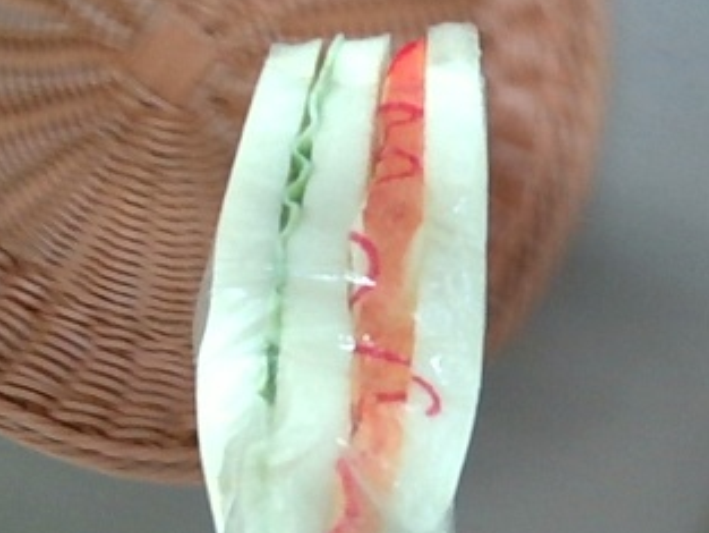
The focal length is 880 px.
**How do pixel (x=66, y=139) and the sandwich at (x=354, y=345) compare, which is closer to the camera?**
the sandwich at (x=354, y=345)

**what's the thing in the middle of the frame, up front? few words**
a plastic-wrapped sandwich

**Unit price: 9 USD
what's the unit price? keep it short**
9 USD

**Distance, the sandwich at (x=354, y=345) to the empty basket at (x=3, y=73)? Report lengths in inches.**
9.4 inches

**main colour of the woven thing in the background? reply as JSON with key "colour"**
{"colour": "brown"}

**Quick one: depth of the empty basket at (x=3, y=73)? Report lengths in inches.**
13.3 inches

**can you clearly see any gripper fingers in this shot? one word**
No

